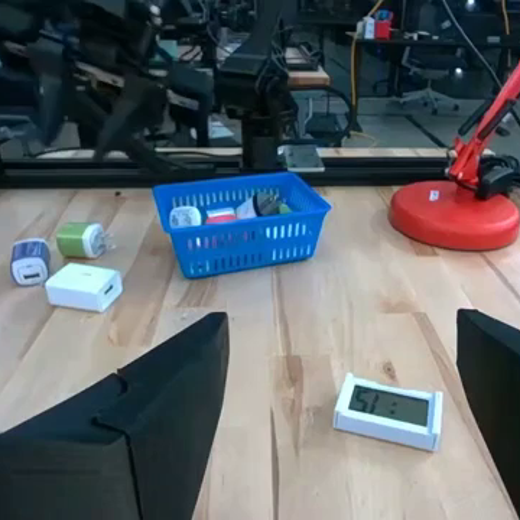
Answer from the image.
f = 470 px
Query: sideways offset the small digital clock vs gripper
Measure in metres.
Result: Roughly 0.040 m to the right.
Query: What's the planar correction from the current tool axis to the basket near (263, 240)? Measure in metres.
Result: Go 0.051 m to the left and 0.082 m down.
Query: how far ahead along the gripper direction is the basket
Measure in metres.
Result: The basket: 0.311 m.
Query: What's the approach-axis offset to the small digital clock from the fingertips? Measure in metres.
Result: About 0.134 m along the axis.
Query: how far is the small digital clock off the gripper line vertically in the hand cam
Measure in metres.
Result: About 0.131 m down.
